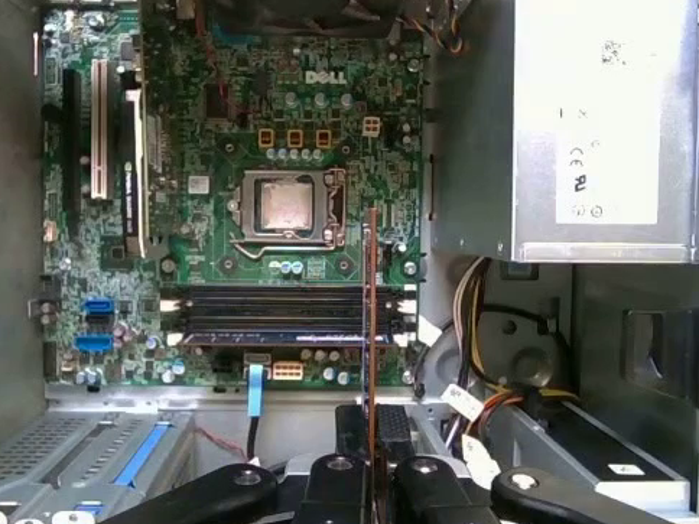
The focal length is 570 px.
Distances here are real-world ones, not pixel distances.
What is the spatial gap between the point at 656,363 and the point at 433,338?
0.508 feet

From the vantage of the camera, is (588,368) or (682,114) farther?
(588,368)

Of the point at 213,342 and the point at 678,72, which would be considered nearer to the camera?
the point at 678,72

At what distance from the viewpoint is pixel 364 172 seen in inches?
14.60

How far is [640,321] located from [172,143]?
0.263 meters

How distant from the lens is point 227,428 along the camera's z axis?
38.9 cm

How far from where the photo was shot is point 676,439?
0.258 meters

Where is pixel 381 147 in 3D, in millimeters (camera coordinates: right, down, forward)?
(21, -74, 370)

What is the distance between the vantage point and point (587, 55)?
0.233 m

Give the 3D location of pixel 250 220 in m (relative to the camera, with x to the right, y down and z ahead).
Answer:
(-0.063, -0.027, 0.362)

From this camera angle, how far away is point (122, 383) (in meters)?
0.367

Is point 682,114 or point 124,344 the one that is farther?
point 124,344

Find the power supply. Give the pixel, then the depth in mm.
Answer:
[604, 101], 235 mm

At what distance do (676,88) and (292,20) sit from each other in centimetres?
18.3

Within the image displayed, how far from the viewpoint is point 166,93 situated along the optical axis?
0.326m

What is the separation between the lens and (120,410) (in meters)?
0.375

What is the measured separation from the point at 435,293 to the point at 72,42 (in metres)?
0.286

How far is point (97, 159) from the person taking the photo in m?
0.343
